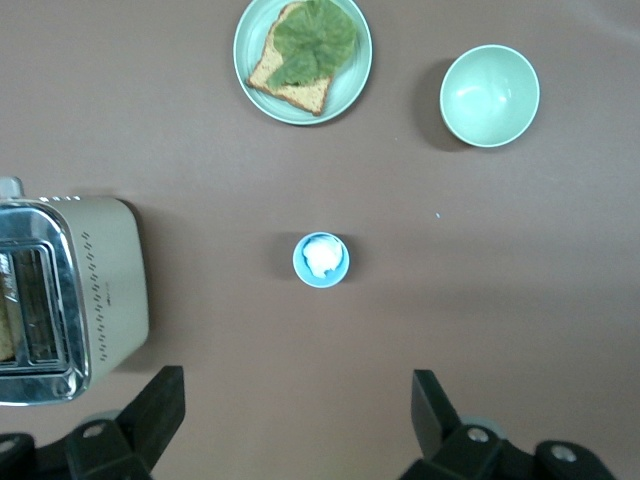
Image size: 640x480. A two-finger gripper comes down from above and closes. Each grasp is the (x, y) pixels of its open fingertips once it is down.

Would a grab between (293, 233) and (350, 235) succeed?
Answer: No

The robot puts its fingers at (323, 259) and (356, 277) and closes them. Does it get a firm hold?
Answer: Yes

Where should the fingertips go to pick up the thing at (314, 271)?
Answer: [[295, 274], [350, 253]]

